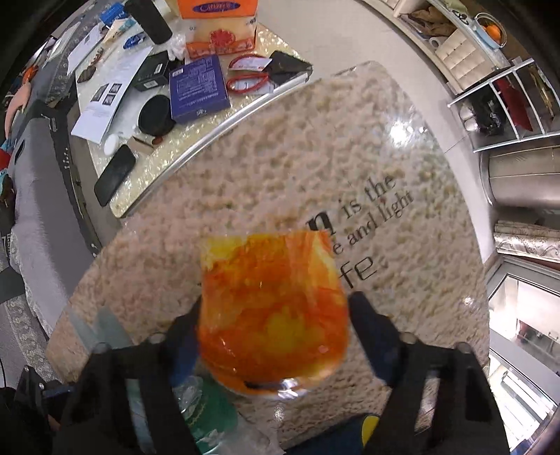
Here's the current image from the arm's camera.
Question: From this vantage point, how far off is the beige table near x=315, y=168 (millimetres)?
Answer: 97mm.

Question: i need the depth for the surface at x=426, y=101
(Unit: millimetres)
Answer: 712mm.

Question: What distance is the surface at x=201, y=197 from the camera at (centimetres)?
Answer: 9.8cm.

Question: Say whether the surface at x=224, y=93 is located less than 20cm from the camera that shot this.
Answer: No.

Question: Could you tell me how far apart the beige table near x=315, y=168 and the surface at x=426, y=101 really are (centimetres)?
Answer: 112.6cm.

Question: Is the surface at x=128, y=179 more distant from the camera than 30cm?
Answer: Yes.

